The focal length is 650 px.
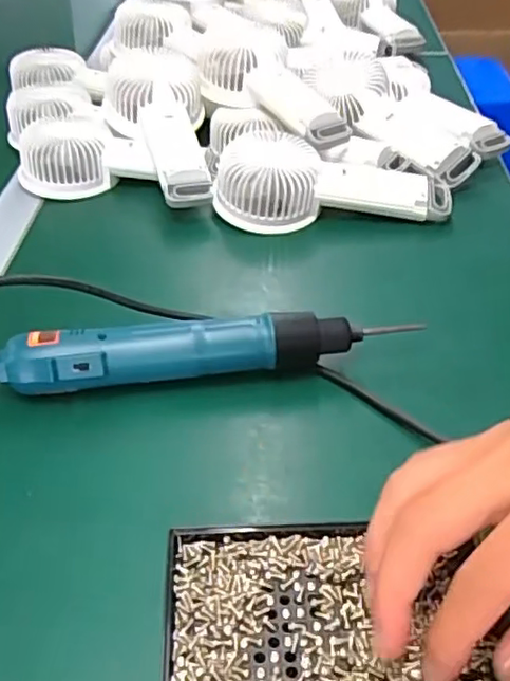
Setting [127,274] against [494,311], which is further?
[127,274]

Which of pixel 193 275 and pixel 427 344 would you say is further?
pixel 193 275

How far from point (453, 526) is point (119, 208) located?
0.41 m

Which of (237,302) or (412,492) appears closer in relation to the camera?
(412,492)

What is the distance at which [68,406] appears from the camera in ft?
1.22

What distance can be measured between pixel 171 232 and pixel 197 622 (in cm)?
33.8

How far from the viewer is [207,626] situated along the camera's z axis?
0.842ft

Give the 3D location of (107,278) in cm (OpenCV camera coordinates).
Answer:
(-11.1, -4.5, 48.3)

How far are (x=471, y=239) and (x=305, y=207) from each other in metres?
0.12

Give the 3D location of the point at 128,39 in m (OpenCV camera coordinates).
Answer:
(-0.137, -0.319, 0.716)

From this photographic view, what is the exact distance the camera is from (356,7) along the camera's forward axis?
84.9 centimetres

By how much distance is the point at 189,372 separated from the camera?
1.243 feet

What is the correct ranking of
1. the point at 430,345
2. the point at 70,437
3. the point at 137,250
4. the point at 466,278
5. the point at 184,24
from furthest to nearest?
1. the point at 184,24
2. the point at 137,250
3. the point at 466,278
4. the point at 430,345
5. the point at 70,437

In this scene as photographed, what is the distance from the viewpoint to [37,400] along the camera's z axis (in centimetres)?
37.1

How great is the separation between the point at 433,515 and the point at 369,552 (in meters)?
0.03

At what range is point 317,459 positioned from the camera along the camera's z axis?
364 mm

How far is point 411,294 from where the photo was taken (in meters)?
0.45

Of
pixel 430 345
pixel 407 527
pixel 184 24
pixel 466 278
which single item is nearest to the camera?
pixel 407 527

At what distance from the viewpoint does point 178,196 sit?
0.51 meters

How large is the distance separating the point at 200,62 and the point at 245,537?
0.48m

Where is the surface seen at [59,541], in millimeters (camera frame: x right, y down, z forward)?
(-105, 108, 334)

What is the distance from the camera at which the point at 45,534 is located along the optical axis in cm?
33.5

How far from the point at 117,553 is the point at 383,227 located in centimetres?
32.6
